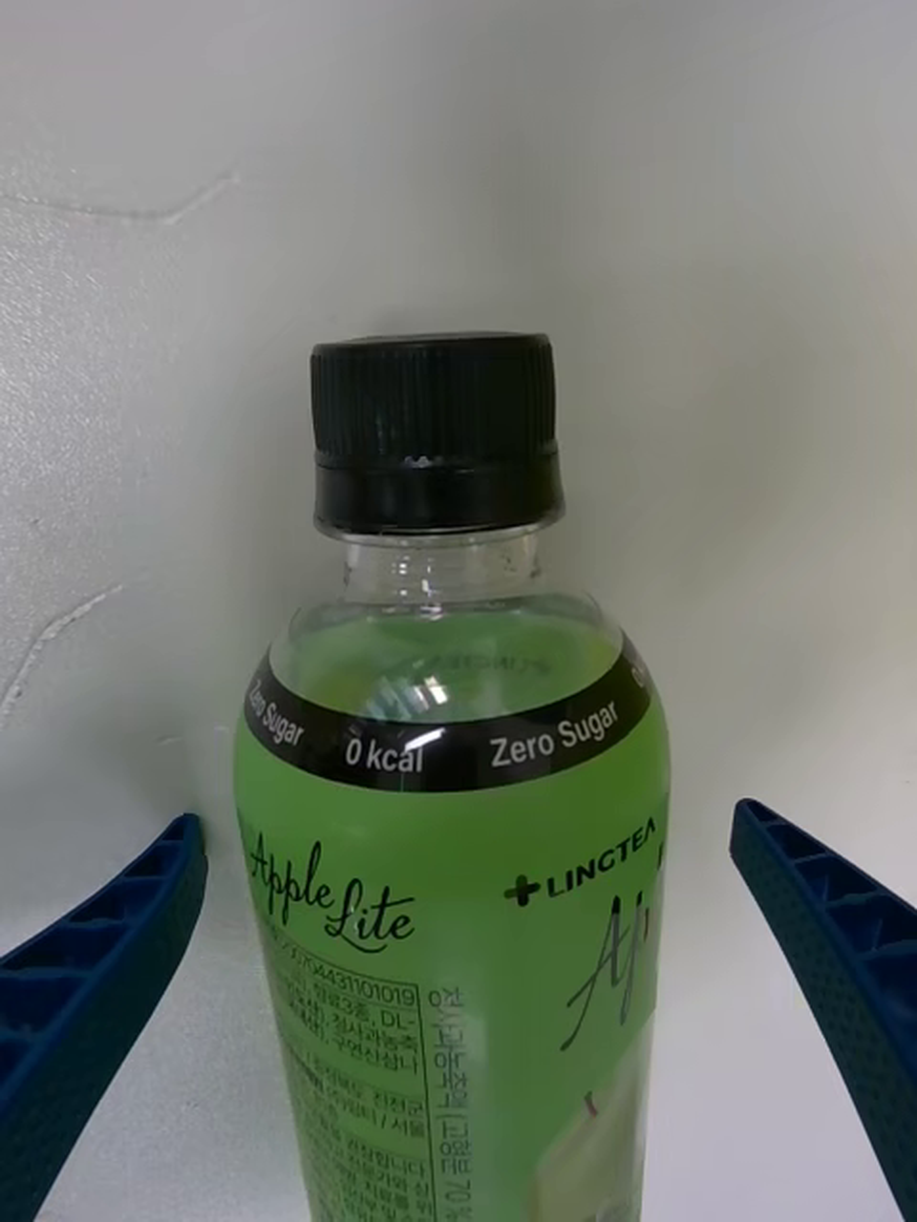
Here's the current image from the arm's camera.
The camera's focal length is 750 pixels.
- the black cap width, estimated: 2.8 cm
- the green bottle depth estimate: 8.2 cm
